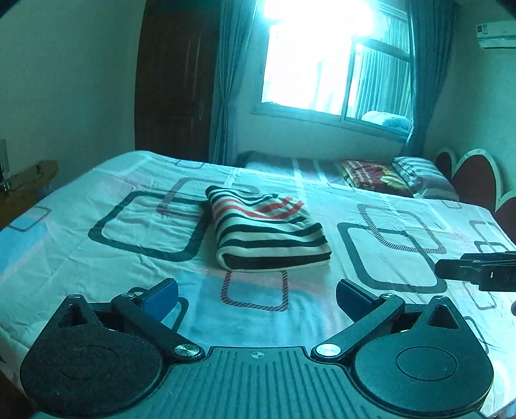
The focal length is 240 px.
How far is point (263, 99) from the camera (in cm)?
211.8
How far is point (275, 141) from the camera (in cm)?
218.1
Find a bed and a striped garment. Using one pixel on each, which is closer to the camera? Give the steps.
Bed: at (81, 245), depth ≈ 39.6 cm
Striped garment: at (268, 235), depth ≈ 44.1 cm
Depths: 39.6 < 44.1
Closer: bed
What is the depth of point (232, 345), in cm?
29.3
